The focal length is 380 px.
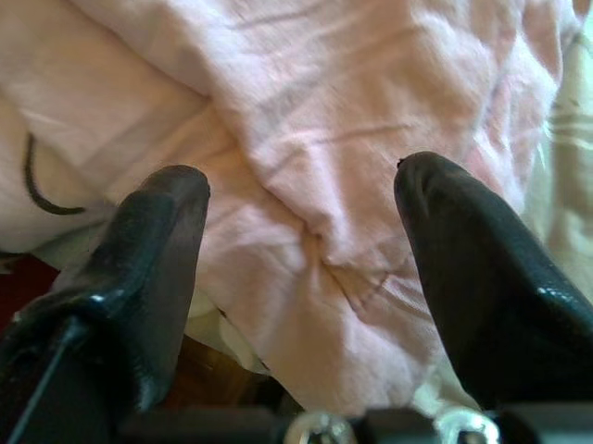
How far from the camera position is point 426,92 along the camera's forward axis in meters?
0.12

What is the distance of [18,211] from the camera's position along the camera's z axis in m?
0.14

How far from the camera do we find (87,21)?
0.12 m

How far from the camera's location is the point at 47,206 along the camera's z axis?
0.457 feet

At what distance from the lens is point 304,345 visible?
13.0 centimetres

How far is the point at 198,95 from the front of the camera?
4.79 inches

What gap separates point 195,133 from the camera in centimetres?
12.4

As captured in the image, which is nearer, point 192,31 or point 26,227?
point 192,31

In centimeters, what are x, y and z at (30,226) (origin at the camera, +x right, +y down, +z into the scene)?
(-10.2, 0.3, 14.2)

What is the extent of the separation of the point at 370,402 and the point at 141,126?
120 millimetres

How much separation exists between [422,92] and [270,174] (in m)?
0.06

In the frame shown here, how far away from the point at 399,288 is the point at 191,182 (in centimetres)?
7.7

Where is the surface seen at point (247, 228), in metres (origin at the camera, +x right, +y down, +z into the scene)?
(-0.015, 0.003, 0.124)

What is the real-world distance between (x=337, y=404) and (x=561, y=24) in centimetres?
17.4

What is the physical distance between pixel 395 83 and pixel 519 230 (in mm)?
78

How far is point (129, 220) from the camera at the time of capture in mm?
64

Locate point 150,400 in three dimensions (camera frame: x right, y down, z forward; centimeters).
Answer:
(-2.5, 3.1, 6.3)

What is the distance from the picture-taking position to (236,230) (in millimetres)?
123

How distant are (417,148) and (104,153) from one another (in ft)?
0.35

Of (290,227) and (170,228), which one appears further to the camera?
(290,227)

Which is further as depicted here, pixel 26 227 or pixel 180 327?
pixel 26 227

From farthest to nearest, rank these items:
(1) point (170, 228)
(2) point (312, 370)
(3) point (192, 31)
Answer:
(2) point (312, 370)
(3) point (192, 31)
(1) point (170, 228)

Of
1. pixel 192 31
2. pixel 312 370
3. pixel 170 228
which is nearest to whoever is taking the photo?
pixel 170 228
